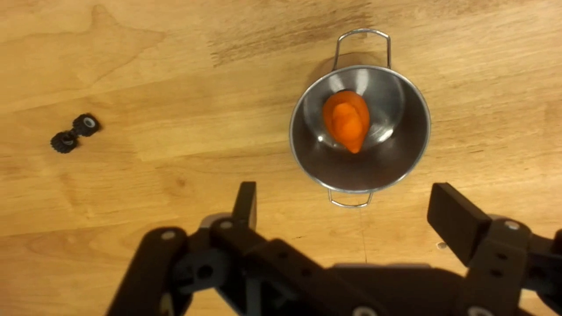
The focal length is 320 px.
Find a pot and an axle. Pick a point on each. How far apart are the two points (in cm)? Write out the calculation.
Pot: pixel (390, 164), depth ≈ 27.0 cm
Axle: pixel (74, 132), depth ≈ 33.1 cm
Difference across the image ≈ 30.6 cm
Depth difference = 33.1 - 27.0 = 6.1 cm
Distance = √(difference across the image² + depth difference²) = √(30.6² + 6.1²) = 31.2 cm
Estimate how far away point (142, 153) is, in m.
0.340
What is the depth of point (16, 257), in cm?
45.0
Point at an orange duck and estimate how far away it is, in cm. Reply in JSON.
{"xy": [346, 123], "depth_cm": 25.1}
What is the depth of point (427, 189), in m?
0.317
